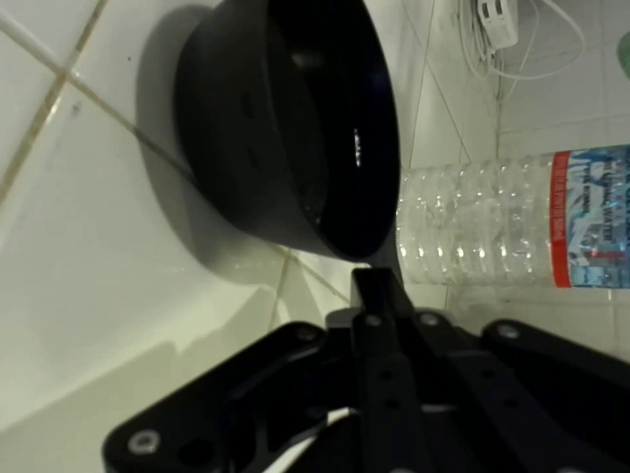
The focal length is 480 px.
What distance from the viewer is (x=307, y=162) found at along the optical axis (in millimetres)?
203

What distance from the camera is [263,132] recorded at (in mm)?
129

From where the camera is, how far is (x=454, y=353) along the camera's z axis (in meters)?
0.107

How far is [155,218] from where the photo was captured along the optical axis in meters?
0.150

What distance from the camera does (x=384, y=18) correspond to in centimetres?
32.1

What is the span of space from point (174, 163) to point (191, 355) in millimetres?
65

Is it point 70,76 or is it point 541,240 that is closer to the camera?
point 70,76

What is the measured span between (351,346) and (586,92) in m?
0.572

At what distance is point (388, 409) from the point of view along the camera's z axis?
8.7 centimetres

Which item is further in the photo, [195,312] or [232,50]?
[195,312]

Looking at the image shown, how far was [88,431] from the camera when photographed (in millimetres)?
128

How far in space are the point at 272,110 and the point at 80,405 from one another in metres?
0.094

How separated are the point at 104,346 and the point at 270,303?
0.260ft

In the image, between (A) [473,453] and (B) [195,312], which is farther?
(B) [195,312]

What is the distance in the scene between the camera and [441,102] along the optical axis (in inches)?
16.59

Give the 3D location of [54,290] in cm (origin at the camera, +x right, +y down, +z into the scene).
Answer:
(-6.7, 1.4, 12.1)

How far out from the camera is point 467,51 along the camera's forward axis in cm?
50.7

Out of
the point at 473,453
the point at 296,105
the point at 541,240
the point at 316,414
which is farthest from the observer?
the point at 541,240

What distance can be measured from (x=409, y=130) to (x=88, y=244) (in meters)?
0.268

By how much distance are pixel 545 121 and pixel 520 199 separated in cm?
41.3

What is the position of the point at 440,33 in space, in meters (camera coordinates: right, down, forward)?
(0.109, -0.178, 0.429)

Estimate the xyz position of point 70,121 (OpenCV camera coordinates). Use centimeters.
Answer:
(-6.6, -3.1, 12.6)

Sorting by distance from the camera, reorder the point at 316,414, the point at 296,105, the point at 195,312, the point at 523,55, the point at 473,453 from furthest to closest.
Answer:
the point at 523,55, the point at 296,105, the point at 195,312, the point at 316,414, the point at 473,453
